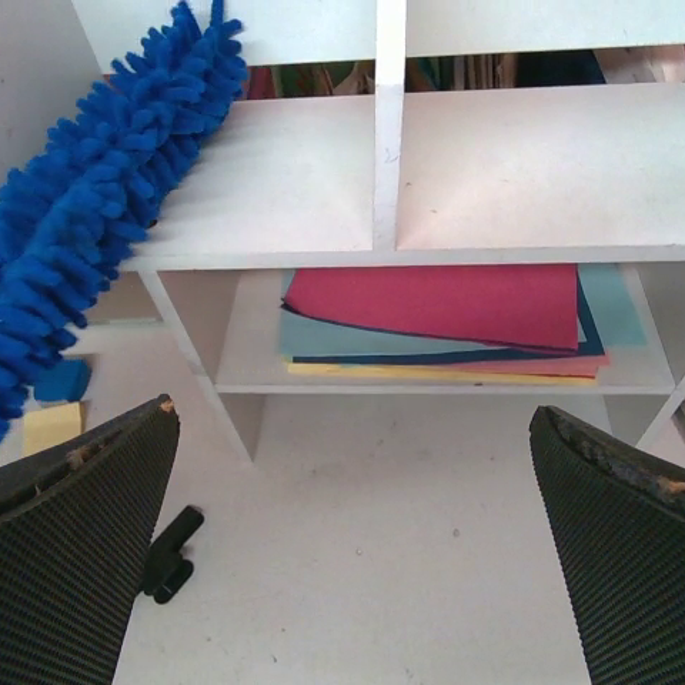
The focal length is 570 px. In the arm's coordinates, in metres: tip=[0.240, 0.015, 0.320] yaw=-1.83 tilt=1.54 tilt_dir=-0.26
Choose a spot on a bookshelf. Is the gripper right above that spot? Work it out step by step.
Bookshelf: at (680, 184)
Where the gripper would land: (393, 647)
Offset right in the image: about 0.166 m
Offset up in the image: about 0.174 m
Image right, in the arm's axes = (cos(yaw), sin(yaw)) = (cos(-1.83), sin(-1.83)) = (-0.256, -0.967)
Image up, in the arm's axes = (-sin(yaw), cos(yaw)) = (0.967, -0.256)
Move = offset right * image right + offset up * image up = 0.166 * (-0.256, -0.967) + 0.174 * (0.967, -0.256) = (0.126, -0.205) m
Goal = tip + move = (0.240, 0.015) + (0.126, -0.205) = (0.366, -0.190) m
Length of the move = sqrt(0.126^2 + (-0.205)^2) = 0.241 m
Lined up (within 0.02 m)? 0.241 >= 0.02, so no
